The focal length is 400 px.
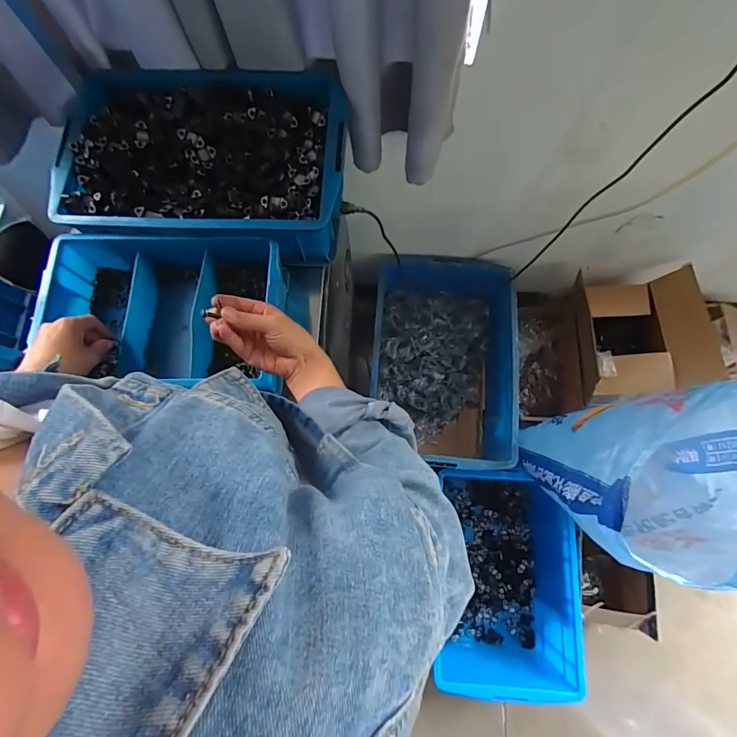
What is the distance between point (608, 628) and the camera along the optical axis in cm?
135.6

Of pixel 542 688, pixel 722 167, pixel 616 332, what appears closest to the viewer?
pixel 722 167

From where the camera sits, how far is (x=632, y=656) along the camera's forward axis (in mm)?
1300

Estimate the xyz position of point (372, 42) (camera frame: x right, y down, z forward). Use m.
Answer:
(0.005, -0.476, 0.585)

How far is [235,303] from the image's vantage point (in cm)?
47.3

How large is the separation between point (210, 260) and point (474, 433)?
1193 mm

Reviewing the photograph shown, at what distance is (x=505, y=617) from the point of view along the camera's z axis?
1.36 metres

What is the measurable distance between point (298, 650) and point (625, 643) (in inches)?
65.74

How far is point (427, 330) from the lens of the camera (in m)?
1.50

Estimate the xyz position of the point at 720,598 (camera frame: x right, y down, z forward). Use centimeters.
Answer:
(121.6, 79.7, 138.6)

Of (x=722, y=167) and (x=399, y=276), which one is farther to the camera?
(x=399, y=276)

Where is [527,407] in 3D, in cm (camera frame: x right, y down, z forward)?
(57.4, 13.9, 144.4)

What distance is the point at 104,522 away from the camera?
0.496 ft

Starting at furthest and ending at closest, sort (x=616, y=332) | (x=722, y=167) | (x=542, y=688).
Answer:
(x=616, y=332) → (x=542, y=688) → (x=722, y=167)

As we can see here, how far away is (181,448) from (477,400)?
1395 millimetres

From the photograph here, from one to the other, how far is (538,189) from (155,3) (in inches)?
31.64

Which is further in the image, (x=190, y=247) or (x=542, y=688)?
(x=542, y=688)

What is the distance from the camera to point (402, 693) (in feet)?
0.55

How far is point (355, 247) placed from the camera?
1.24 metres

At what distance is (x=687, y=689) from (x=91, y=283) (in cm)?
214.4

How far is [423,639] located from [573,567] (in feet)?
3.91

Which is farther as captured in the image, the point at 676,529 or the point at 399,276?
the point at 399,276

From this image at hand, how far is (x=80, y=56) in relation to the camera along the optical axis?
0.63 m
